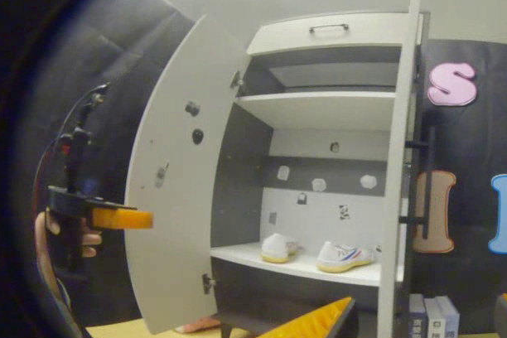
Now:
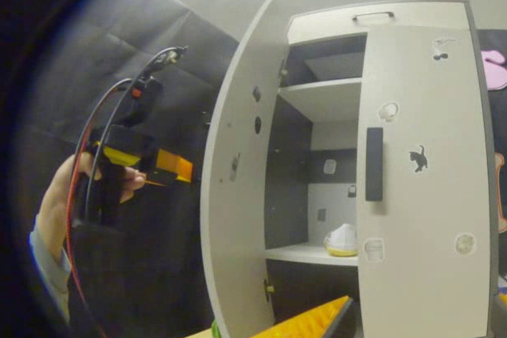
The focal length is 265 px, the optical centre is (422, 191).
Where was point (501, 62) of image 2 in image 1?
[470, 76]
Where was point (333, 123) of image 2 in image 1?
[291, 131]
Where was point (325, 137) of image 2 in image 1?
[283, 143]
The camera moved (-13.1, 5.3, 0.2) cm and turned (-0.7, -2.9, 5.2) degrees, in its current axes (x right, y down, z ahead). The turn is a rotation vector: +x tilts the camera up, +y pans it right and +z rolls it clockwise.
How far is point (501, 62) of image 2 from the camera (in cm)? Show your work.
Match in image 1: (470, 76)
Lens distortion: too large to triangulate
Depth by eye ≈ 94.0 cm
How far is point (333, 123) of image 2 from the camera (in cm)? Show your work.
Match in image 1: (291, 131)
Lens distortion: too large to triangulate
Depth by eye ≈ 85.1 cm
